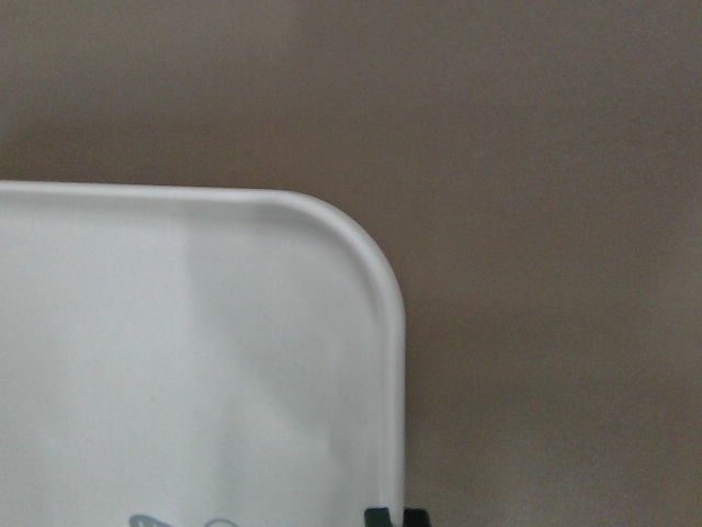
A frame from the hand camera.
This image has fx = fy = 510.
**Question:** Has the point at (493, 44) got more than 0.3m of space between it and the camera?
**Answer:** No

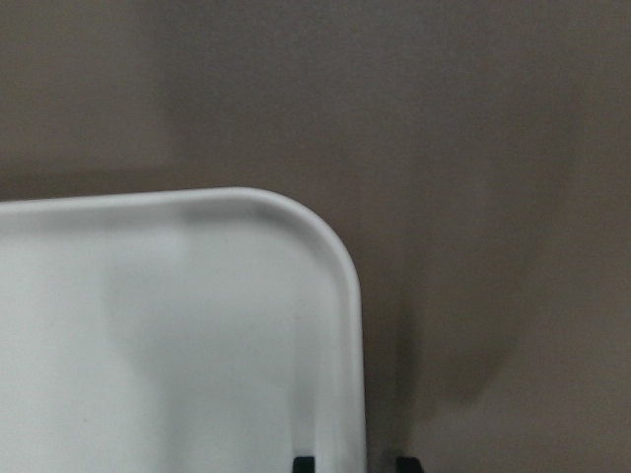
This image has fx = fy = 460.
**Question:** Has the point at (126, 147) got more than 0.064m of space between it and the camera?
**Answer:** Yes

